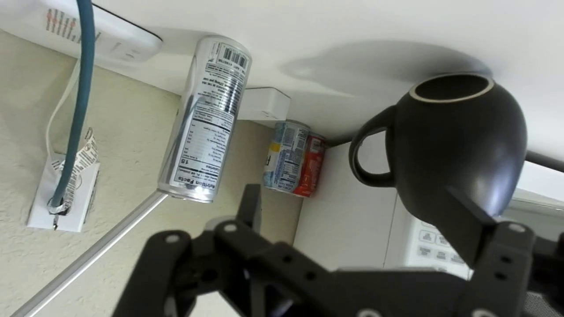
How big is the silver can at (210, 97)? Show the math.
Real size ≈ 15.1 cm
Opposite edges: (184, 198), (226, 38)
Apparent size = √((226 - 184)² + (198 - 38)²) = 165 px
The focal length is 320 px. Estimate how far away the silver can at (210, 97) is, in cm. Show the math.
Depth = focal length × real size / apparent size = 320 × 15.1 / 165 = 29.3 cm
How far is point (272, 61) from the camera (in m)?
0.332
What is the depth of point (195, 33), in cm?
31.3
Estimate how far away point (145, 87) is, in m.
0.548
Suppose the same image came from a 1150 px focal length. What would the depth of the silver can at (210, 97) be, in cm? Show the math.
Depth = focal length × real size / apparent size = 1150 × 15.1 / 165 = 105.2 cm
